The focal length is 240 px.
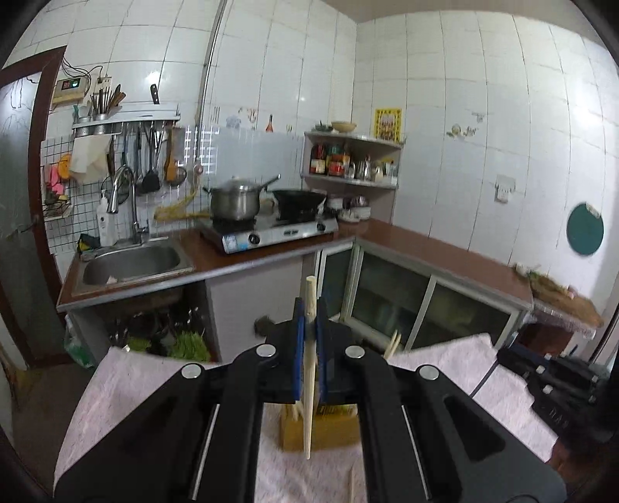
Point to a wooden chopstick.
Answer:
(308,372)

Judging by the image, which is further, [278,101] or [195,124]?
[278,101]

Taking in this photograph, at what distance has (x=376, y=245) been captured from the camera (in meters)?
1.337

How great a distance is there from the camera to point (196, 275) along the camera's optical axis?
2.623ft

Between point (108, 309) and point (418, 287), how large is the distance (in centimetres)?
146.5

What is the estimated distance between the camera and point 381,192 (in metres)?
1.879

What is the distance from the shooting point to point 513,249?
1.168 m

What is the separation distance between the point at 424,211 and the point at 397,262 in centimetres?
64.9

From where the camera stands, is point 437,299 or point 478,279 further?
point 437,299

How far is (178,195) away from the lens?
1.161m

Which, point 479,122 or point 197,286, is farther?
point 479,122

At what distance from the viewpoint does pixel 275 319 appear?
1285 mm

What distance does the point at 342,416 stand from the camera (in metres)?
0.253

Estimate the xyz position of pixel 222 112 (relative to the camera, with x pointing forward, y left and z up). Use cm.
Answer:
(118.6, 51.3, 79.3)

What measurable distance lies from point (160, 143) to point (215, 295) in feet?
2.687

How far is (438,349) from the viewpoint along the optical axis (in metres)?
0.535

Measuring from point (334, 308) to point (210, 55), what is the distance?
5.879 ft

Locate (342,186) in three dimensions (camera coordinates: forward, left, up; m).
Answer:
(1.942, -0.275, 0.504)
